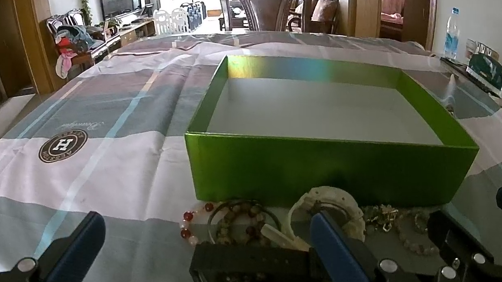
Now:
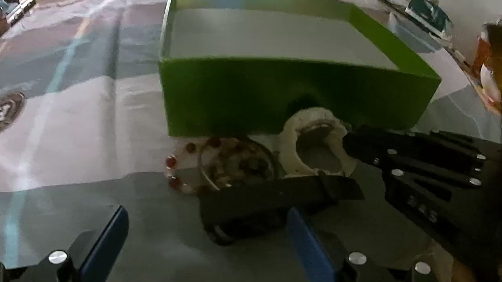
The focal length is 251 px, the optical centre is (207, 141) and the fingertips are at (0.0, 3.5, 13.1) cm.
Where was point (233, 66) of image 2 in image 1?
[256, 143]
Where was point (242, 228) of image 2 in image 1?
[222, 281]
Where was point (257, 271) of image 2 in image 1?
out of view
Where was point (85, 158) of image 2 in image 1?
[121, 198]
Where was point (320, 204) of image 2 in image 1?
[304, 279]
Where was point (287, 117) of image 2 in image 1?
[305, 191]
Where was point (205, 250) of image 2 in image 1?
out of view
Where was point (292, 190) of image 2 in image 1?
[272, 257]
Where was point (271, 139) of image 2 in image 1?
[286, 210]
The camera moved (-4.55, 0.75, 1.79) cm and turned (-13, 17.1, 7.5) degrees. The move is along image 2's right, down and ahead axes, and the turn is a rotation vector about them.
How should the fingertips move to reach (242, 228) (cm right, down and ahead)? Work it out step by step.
In image 1: (222, 281)
Lens distortion: large, but it mostly cancels out here
Corrected for the turn = (222, 281) rotated by (13, -17.1, -7.5) degrees = (161, 217)
Disparity in x = 161 - 242 = -81 px
Pixels from centre = 161 - 207 = -46 px
Depth = (focal length · move right - pixels from centre · move ahead) / disparity = (251 · (-4.55) - (-46) · 1.79) / (-81) = (-1142.05 - (-82.34)) / (-81) = -1059.71 / (-81) = 13.1 cm
Right of the camera ≈ 1.9 cm
Down from the camera ≈ 4.8 cm
From the fingertips = (right, down, depth) - fingertips = (1.9, 4.8, 13.1) - (0.0, 3.5, 13.1) = (1.9, 1.3, 0.0) cm
If I closed now, would that point be between the fingertips? maybe
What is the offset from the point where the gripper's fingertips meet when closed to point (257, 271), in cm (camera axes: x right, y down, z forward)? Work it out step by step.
In image 1: out of view, so can't triangulate
Depth by eye ≈ 13.4 cm
Right of the camera ≈ 3.0 cm
Down from the camera ≈ 7.8 cm
From the fingertips = (right, down, depth) - fingertips = (3.0, 7.8, 13.4) - (0.0, 3.5, 13.1) = (3.0, 4.3, 0.3) cm
If I closed now, would that point be between the fingertips? no
